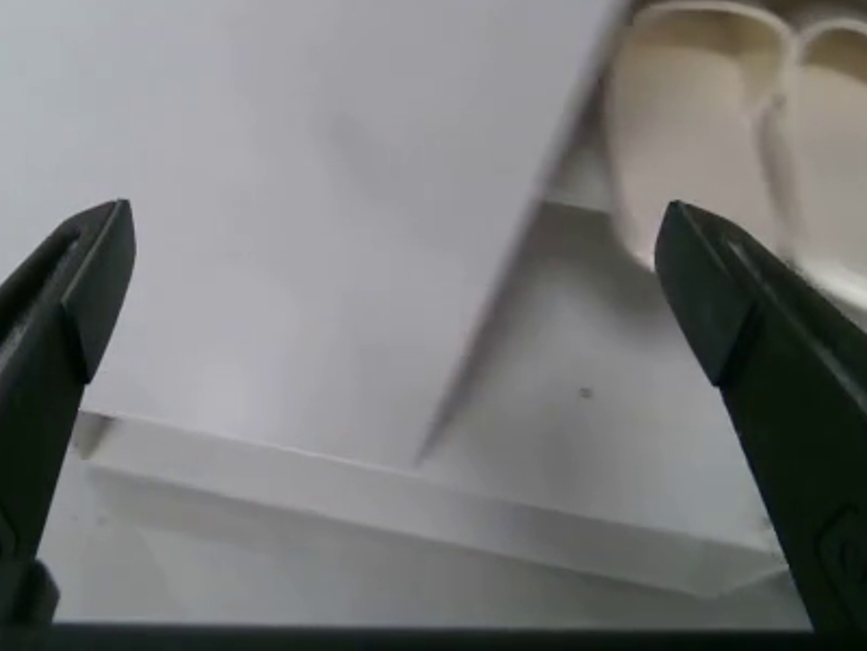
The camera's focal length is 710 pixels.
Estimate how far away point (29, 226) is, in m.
0.27
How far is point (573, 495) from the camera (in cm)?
52.6
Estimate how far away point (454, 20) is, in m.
0.19
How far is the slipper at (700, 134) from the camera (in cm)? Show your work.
Real span ≈ 7.9 cm
Endpoints: (606, 129), (757, 138)
Span in the image = sqrt((757 - 606)^2 + (138 - 129)^2) = 151 px
Depth = focal length * real span / span in the image = 710 * 7.9 / 151 = 37.1 cm
